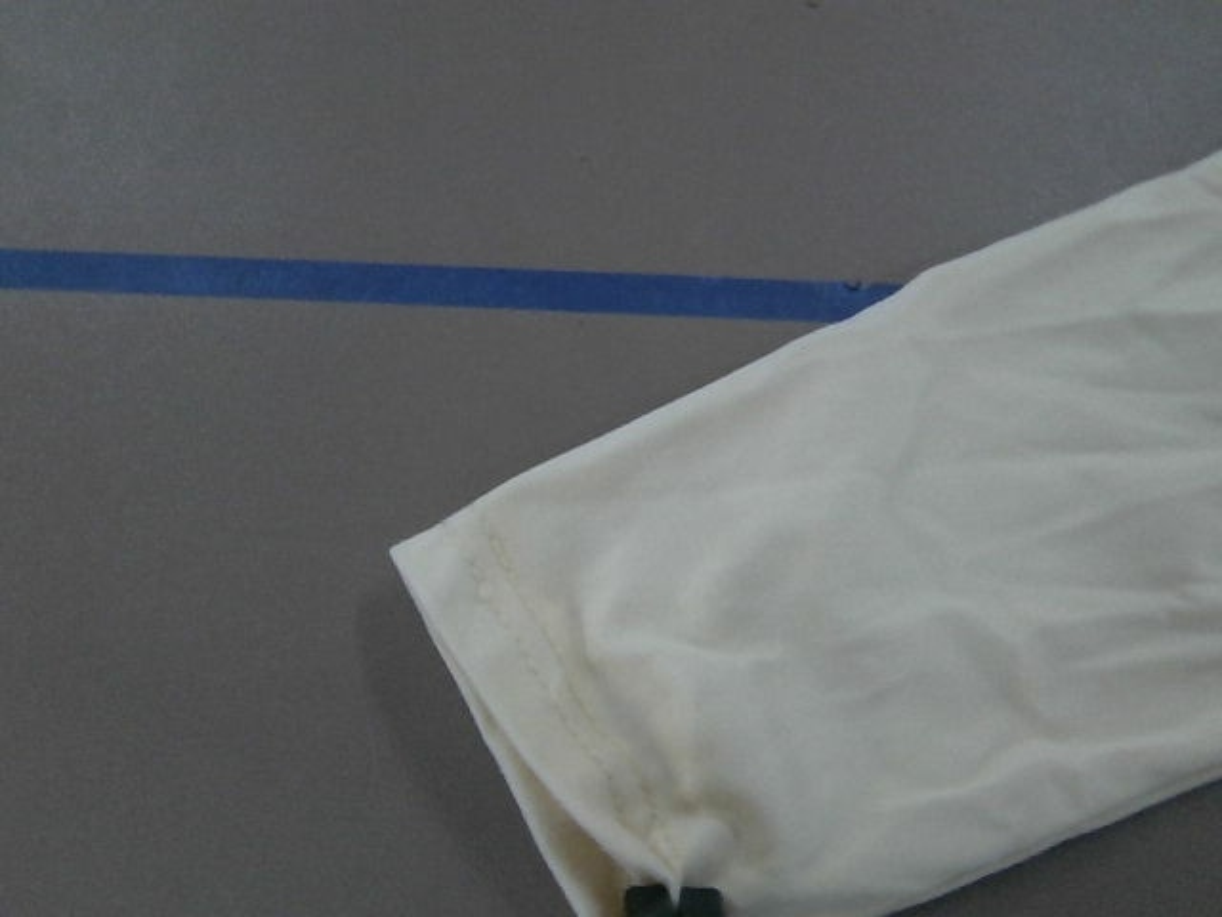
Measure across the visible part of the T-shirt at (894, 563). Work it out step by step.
True size ≈ 10.8 cm
Opposite edges: (800, 339), (1018, 859)
Size in pixels = sqrt((1018 - 800)^2 + (859 - 339)^2) = 564 px
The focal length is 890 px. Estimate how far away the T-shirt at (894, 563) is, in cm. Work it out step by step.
Distance = focal length * true size / size in pixels = 890 * 10.8 / 564 = 17.0 cm
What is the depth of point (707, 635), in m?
0.172
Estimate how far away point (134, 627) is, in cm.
17.8
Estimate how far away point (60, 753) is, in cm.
17.1
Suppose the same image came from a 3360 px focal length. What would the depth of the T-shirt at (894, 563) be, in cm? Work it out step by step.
Distance = focal length * true size / size in pixels = 3360 * 10.8 / 564 = 64.3 cm
